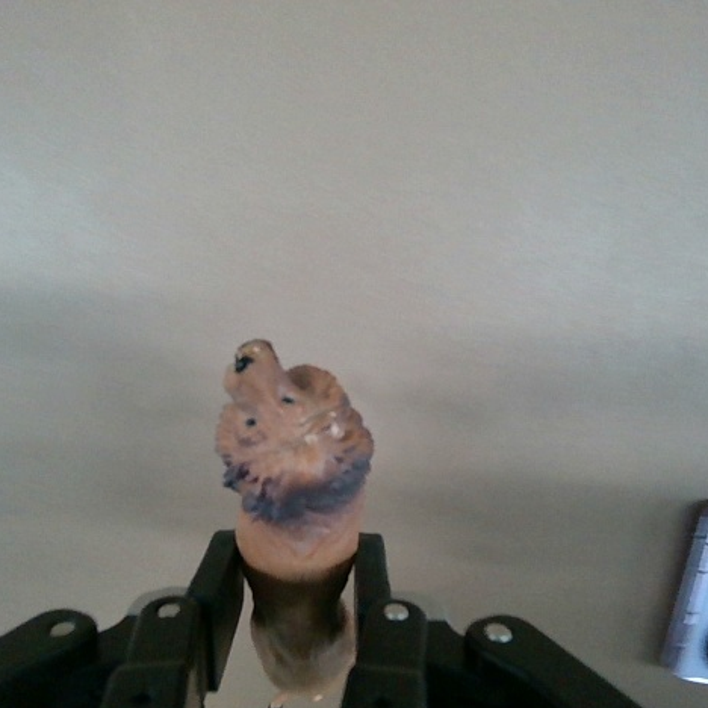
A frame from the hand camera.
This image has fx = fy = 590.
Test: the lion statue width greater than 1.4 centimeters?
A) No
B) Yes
B
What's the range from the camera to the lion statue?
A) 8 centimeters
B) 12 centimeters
B
